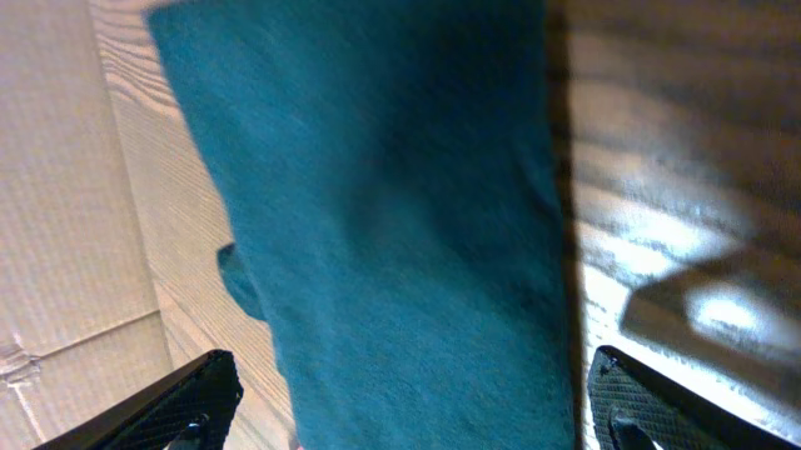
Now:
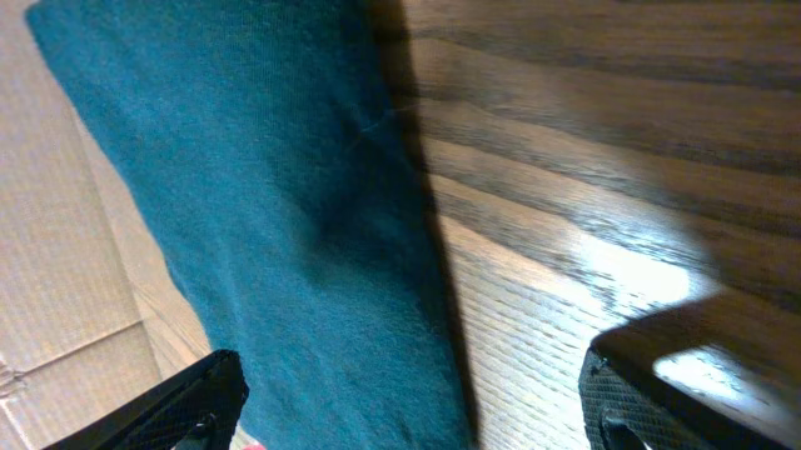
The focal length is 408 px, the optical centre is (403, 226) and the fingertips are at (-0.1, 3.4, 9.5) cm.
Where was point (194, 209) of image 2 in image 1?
[298, 229]
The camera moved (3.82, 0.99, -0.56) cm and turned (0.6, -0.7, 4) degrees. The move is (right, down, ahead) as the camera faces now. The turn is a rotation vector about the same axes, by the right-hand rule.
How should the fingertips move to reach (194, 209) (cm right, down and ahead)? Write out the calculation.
Match in image 1: (298, 229)
Lens distortion: small
Without the rotation = (298, 229) rotated by (-0.6, 0.7, -4) degrees = (304, 240)
Disparity in x = 304 - 194 = 110 px
Pixels from centre = 304 - 403 = -99 px
Depth = (focal length * move right - pixels from centre * move ahead) / disparity = (408 * 3.82 - (-99) * (-0.56)) / 110 = (1558.56 - 55.44) / 110 = 1503.12 / 110 = 13.7 cm
Right of the camera = (x - centre x) * depth / focal length = (194 - 403) * 13.7 / 408 = -7.0 cm
Down from the camera = (y - centre y) * depth / focal length = (209 - 226) * 13.7 / 408 = -0.6 cm
From the fingertips = (right, down, depth) - fingertips = (-7.0, -0.6, 13.7) - (-0.1, 3.4, 9.5) = (-6.9, -4.0, 4.2) cm
Between the fingers? no
